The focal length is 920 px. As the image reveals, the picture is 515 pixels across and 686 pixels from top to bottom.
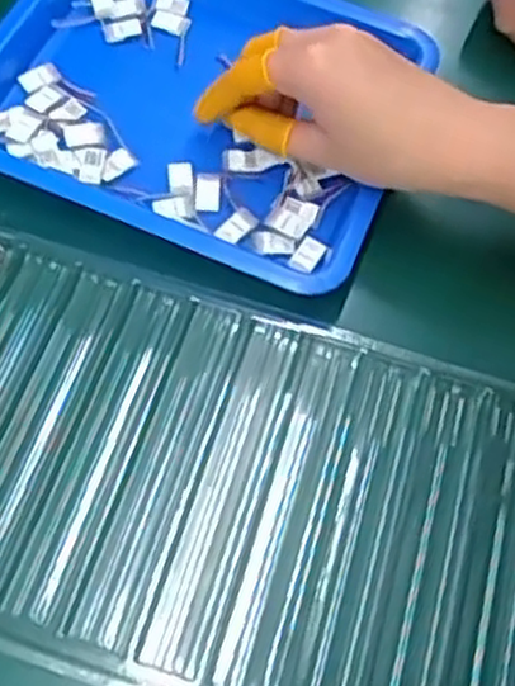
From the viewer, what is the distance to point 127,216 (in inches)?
16.76

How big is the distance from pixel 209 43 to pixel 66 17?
0.08 metres

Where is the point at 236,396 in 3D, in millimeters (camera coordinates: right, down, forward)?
(-9, 22, 417)

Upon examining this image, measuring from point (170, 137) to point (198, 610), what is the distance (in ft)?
0.73

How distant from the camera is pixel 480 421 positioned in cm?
41.0

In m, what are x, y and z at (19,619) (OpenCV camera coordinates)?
(-0.090, 0.103, 0.374)

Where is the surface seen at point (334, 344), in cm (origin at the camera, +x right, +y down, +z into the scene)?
(3.5, -0.1, 42.2)

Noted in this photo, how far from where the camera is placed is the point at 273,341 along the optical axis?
423 mm

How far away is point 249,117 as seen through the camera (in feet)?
1.44

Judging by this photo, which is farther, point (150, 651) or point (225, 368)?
point (225, 368)

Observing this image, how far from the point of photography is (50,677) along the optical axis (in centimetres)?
37.1

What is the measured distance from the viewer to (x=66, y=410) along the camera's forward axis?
413mm

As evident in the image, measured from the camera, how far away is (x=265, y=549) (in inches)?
15.62

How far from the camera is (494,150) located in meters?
0.39

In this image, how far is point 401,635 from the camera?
1.249ft

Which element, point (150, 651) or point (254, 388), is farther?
point (254, 388)

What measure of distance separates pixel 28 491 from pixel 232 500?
8.5cm

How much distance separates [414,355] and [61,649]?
0.19 meters

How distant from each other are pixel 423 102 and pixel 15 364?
0.698 feet

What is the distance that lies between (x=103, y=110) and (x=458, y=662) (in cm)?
30.2
